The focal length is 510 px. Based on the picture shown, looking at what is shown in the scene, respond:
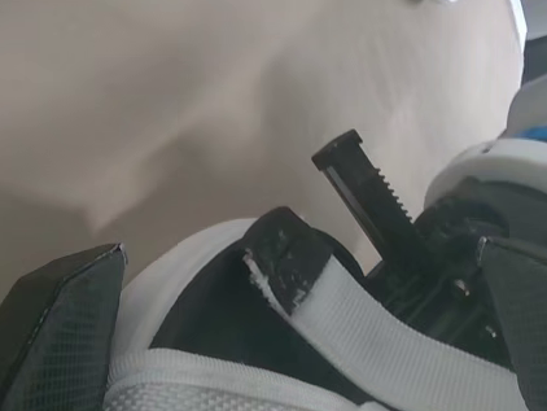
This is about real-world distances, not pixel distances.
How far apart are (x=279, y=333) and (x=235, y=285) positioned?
1.8 cm

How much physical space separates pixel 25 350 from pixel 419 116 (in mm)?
276

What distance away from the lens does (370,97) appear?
0.253 metres

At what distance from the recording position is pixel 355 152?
15.0 centimetres

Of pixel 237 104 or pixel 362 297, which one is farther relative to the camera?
pixel 237 104

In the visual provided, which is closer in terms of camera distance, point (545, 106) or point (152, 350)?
point (152, 350)

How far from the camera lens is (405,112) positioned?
0.287m

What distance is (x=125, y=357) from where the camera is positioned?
0.289 ft

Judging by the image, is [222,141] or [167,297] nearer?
[167,297]

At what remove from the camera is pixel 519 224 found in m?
0.133

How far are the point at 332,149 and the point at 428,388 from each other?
69 millimetres

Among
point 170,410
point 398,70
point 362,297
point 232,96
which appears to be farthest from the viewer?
point 398,70

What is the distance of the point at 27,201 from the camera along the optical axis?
102 millimetres

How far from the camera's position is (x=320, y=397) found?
0.304ft

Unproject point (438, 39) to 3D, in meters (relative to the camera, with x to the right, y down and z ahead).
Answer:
(0.111, -0.111, 0.356)

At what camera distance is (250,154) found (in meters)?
0.170

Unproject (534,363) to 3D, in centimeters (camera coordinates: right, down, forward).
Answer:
(4.2, 2.6, 8.2)

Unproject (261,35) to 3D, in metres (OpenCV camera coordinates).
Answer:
(-0.004, -0.060, 0.186)

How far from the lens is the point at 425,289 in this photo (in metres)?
0.141

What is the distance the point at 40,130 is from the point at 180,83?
0.049 metres

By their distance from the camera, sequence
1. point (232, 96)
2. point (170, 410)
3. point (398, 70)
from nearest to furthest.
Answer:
point (170, 410), point (232, 96), point (398, 70)

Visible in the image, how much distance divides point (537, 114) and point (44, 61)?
0.516ft

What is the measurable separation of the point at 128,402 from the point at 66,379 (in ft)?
0.054
